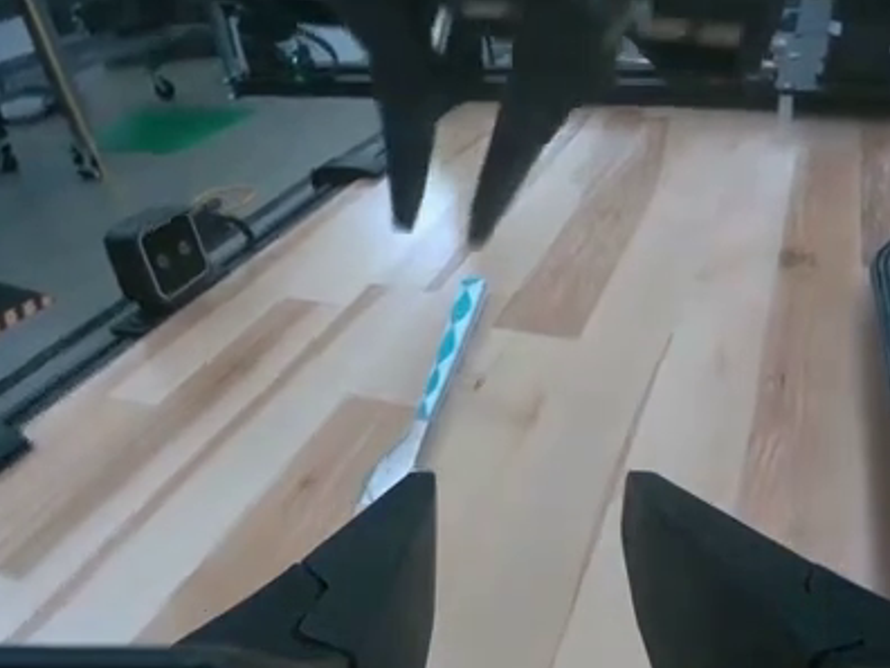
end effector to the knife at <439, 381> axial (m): 0.221
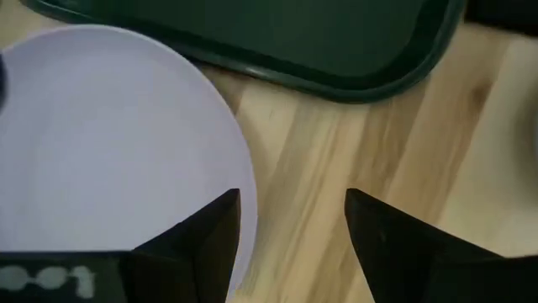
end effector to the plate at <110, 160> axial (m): 0.097
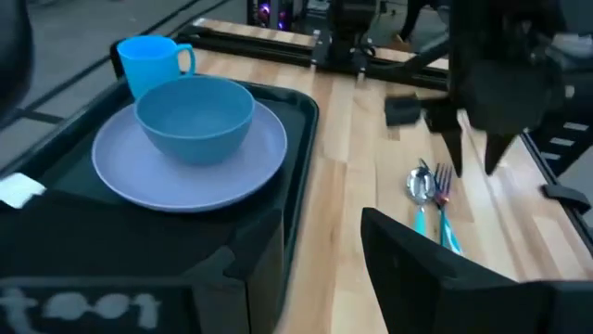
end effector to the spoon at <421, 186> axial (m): 0.279
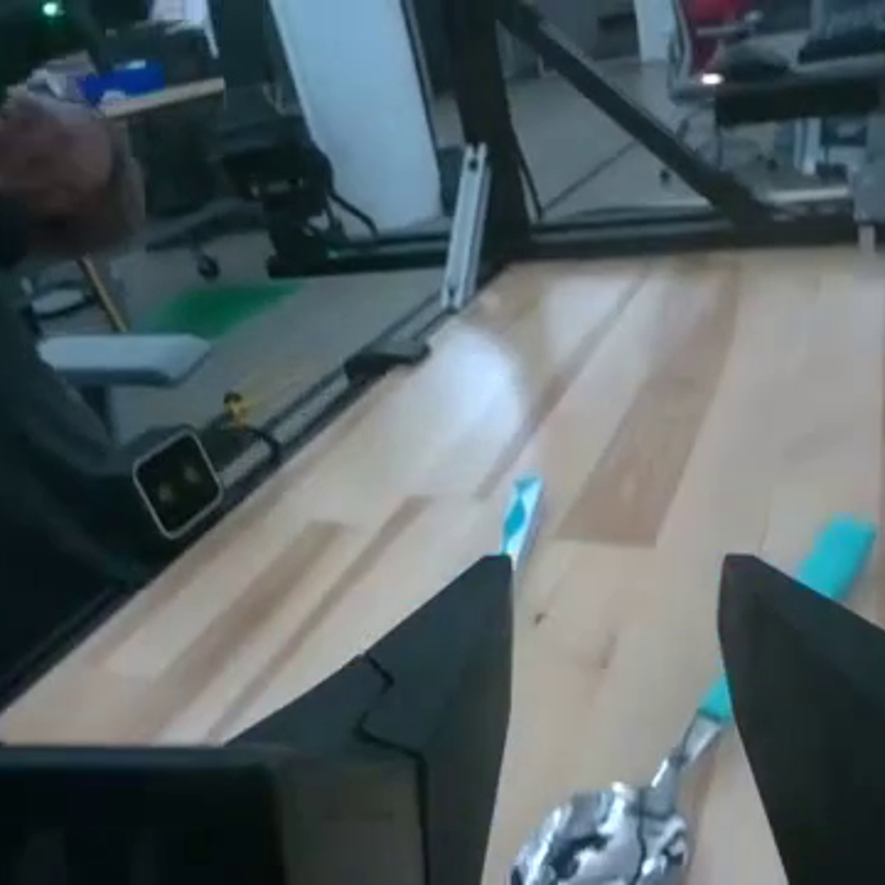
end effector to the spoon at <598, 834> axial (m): 0.063
